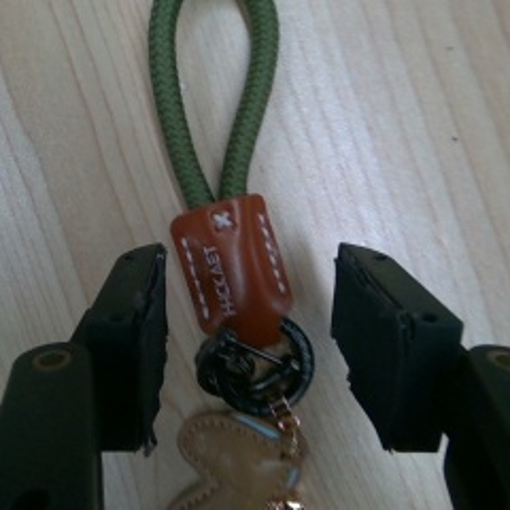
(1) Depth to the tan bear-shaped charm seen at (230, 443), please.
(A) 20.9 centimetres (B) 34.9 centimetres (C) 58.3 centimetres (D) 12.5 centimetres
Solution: (D)
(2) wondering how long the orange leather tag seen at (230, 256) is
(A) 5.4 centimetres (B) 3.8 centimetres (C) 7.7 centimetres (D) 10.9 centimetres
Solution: (B)
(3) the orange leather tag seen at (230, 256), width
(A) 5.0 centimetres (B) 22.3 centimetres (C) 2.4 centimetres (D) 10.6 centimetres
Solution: (C)
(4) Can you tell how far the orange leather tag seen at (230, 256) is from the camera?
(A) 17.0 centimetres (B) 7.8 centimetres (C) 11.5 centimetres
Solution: (C)
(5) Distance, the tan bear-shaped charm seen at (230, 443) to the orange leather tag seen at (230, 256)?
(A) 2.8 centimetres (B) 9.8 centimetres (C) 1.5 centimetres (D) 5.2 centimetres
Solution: (D)
